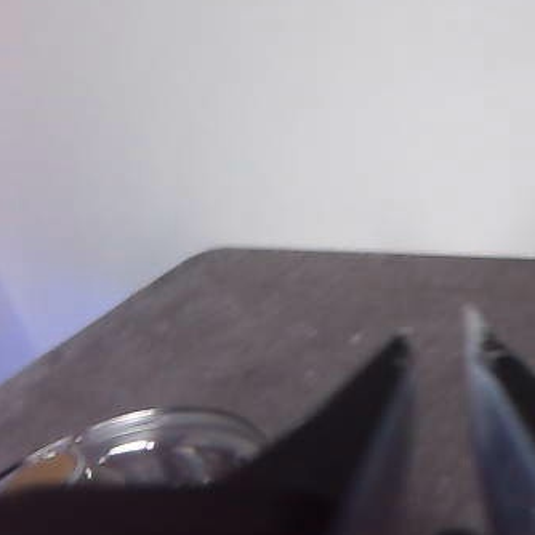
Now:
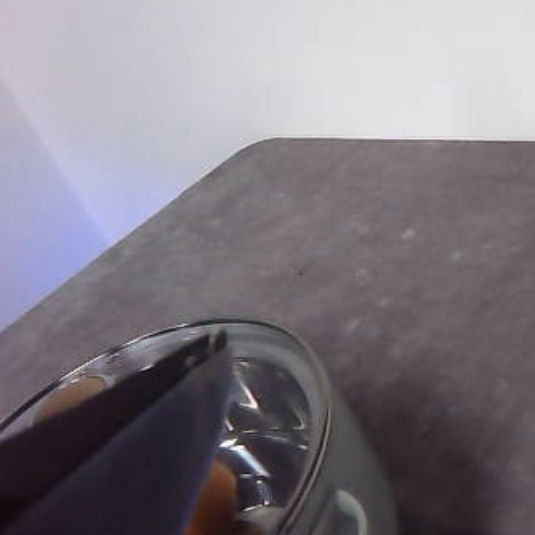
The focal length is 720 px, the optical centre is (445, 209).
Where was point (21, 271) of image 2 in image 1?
out of view
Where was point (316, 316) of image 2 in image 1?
[263, 416]
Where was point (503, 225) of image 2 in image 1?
[447, 331]
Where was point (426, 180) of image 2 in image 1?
[374, 289]
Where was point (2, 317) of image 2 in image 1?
out of view
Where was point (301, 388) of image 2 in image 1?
hidden
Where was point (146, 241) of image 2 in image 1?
[90, 343]
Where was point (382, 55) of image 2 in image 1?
[337, 172]
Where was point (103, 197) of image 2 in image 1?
[39, 303]
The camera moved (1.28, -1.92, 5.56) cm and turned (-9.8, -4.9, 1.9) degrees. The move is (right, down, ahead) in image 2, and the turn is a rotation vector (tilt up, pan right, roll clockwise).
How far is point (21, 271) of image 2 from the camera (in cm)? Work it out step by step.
Same point in image 1: out of view, so can't triangulate
Estimated depth ~ 134.0 cm
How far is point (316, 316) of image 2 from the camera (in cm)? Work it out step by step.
Same point in image 1: (263, 416)
Lens distortion: small
Without the rotation = (263, 416) rotated by (9.8, 4.9, -1.9) degrees = (337, 290)
Disparity in y = 290 - 316 = -26 px
Pixels from centre = 290 - 209 = 81 px
Depth = (focal length * move down - pixels from centre * move ahead) / disparity = (720 * (-1.92) - 81 * 5.56) / (-26) = (-1382.4 - 450.36) / (-26) = -1832.76 / (-26) = 70.5 cm
